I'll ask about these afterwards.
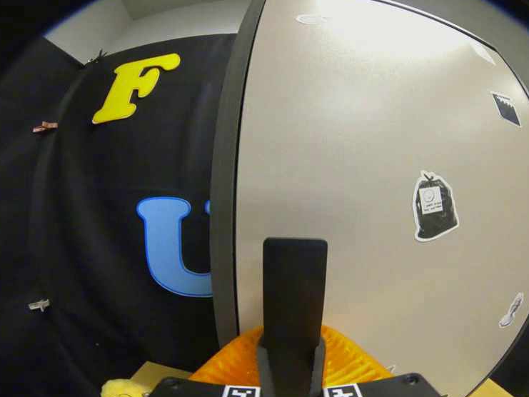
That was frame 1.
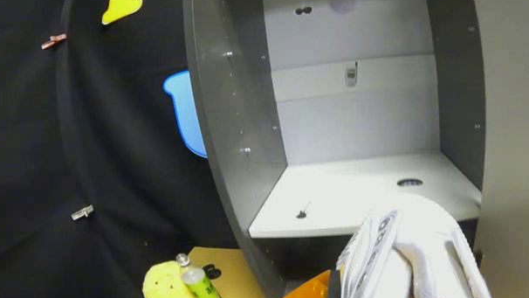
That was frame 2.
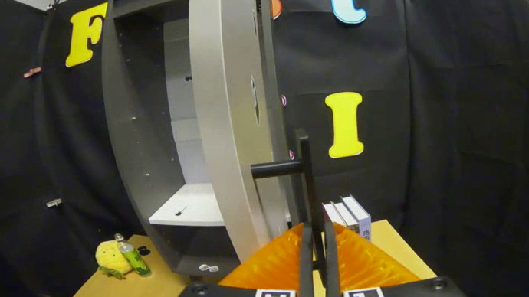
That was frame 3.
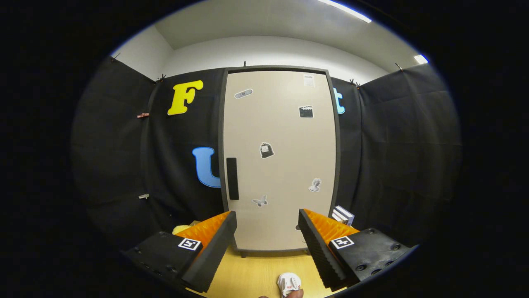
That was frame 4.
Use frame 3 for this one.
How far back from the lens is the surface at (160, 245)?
about 542 millimetres

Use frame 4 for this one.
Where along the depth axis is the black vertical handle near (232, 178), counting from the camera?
about 400 millimetres

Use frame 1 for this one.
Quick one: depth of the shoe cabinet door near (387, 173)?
about 140 millimetres

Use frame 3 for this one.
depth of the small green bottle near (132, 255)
about 647 millimetres

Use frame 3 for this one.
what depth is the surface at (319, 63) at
about 951 millimetres

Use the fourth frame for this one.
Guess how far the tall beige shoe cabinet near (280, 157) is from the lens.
about 395 millimetres

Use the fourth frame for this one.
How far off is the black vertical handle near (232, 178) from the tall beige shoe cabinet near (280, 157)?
about 166 millimetres

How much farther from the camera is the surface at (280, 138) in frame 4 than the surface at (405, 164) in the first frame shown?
252 millimetres

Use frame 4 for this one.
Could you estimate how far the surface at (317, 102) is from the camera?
about 376 millimetres

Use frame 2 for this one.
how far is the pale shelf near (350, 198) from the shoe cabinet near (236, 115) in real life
about 220 millimetres

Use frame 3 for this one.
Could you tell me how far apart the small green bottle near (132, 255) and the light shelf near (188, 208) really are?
about 342 millimetres

